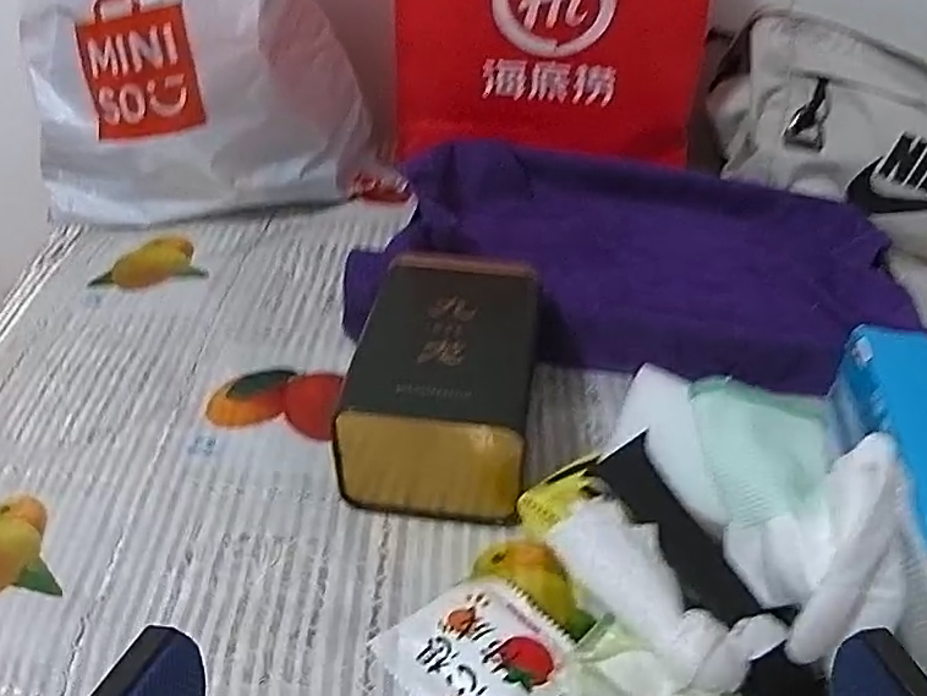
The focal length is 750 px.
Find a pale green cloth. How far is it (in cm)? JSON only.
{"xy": [760, 445], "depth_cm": 27.7}
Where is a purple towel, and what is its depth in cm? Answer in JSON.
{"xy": [656, 268], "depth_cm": 49.7}
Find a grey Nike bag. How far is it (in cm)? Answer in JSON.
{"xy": [900, 170], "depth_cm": 52.3}
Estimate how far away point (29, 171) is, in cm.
61.7
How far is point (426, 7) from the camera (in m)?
0.48
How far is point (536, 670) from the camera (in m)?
0.28
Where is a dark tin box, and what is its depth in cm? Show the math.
Location: (442, 384)
Endpoints: (345, 378), (531, 398)
Size in pixels = sqrt((531 - 345)^2 + (398 - 378)^2) = 187 px
Real size: about 7.8 cm
Distance = focal length * real size / size in pixels = 750 * 7.8 / 187 = 31.3 cm
